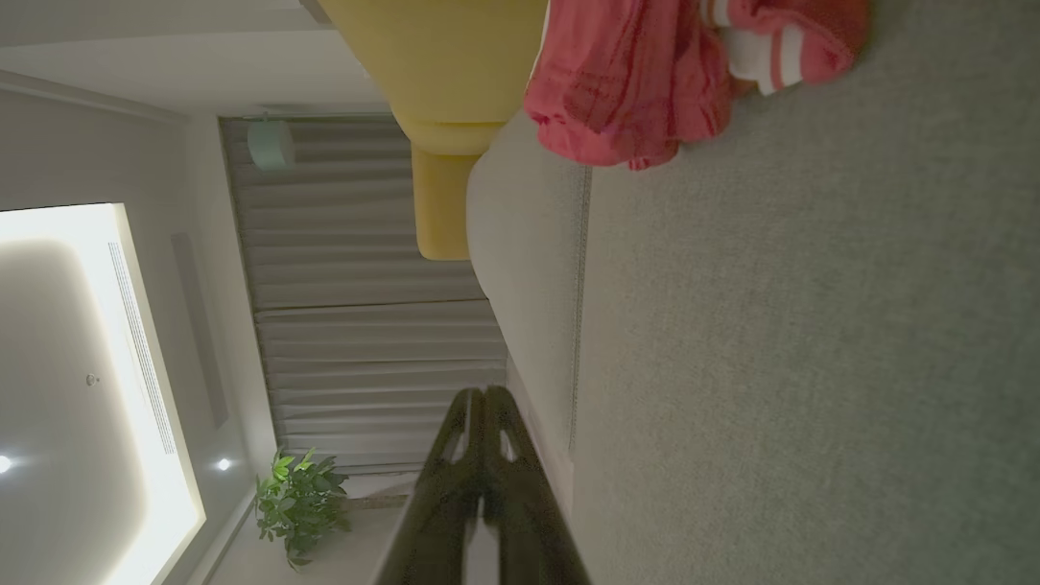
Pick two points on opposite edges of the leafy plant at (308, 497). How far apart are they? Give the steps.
Real size: about 66.1 cm
Edges: (261, 537), (338, 473)
Size in pixels = sqrt((338 - 261)^2 + (537 - 473)^2) = 100 px
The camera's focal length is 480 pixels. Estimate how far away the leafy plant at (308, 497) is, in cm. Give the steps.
Distance = focal length * real size / size in pixels = 480 * 66.1 / 100 = 317.3 cm
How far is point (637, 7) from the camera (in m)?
0.145
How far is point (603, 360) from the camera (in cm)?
34.0
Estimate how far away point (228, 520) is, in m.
3.556
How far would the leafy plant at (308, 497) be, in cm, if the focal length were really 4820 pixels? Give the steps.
Distance = focal length * real size / size in pixels = 4820 * 66.1 / 100 = 3186.0 cm
